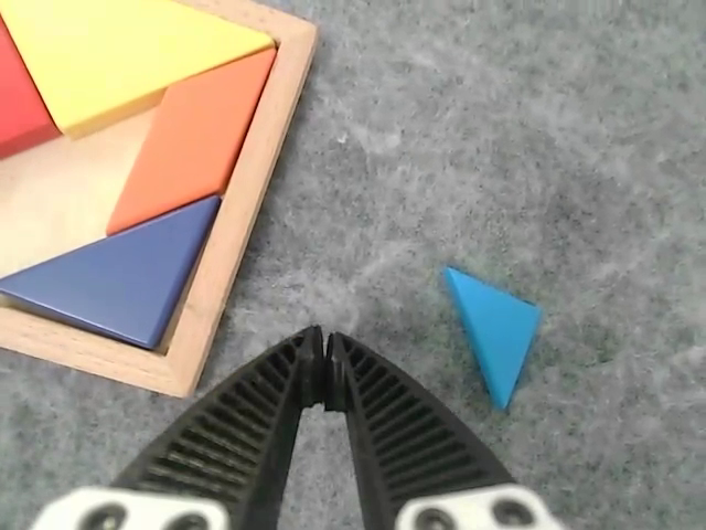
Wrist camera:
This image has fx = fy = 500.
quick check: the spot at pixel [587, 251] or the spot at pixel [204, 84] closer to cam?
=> The spot at pixel [204, 84] is the nearer one.
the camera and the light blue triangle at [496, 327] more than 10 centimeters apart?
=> yes
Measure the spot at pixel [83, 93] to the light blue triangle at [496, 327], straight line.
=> Just about 14.3 centimeters.
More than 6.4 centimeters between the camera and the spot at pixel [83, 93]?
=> yes
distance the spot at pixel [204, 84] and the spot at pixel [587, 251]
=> The distance is about 13.7 centimeters.
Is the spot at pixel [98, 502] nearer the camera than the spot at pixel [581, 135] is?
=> yes
